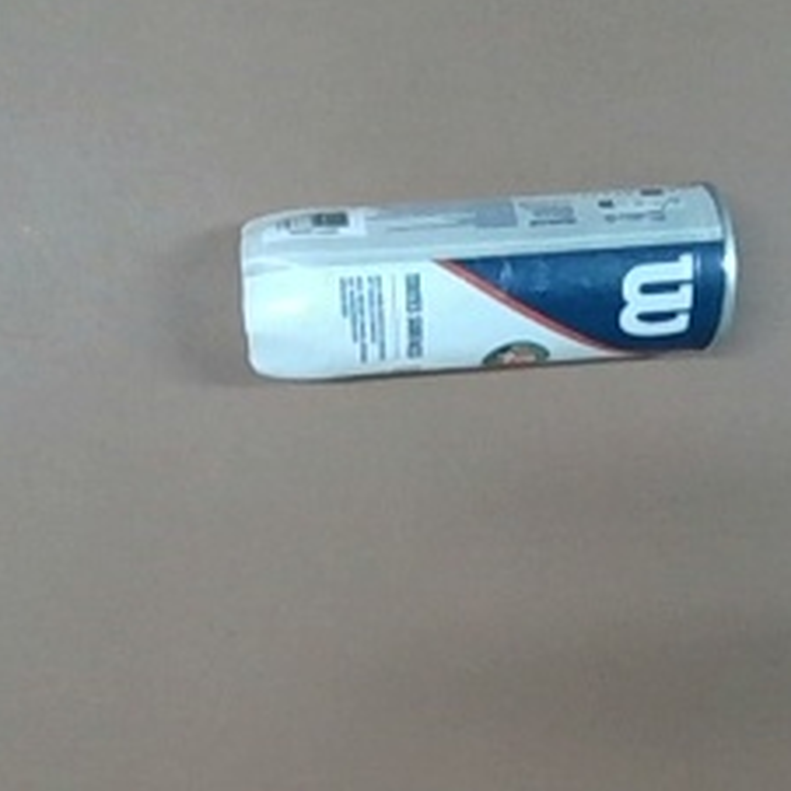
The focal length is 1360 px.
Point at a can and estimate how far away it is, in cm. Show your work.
Location: (614, 271)
Edges: (242, 299), (738, 266)
Span in pixels = sqrt((738 - 242)**2 + (299 - 266)**2) = 497 px
Real span ~ 21.3 cm
Distance from the camera = focal length * real span / span in pixels = 1360 * 21.3 / 497 = 58.3 cm
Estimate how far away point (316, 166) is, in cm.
63.7
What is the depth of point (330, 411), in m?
0.652
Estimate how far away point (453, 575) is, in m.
0.666
